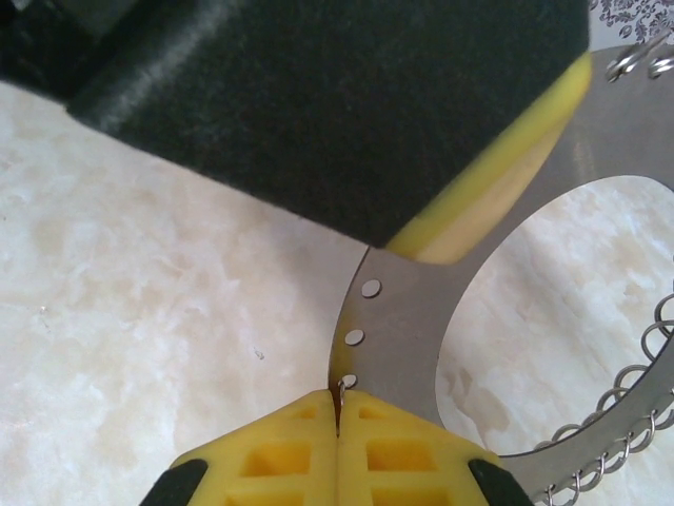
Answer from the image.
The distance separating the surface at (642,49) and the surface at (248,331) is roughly 0.20 metres.
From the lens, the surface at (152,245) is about 0.23 metres away.
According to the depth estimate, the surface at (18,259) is 0.21 metres from the camera.
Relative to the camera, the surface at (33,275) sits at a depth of 0.21 metres.
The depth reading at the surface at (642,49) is 0.08 metres.
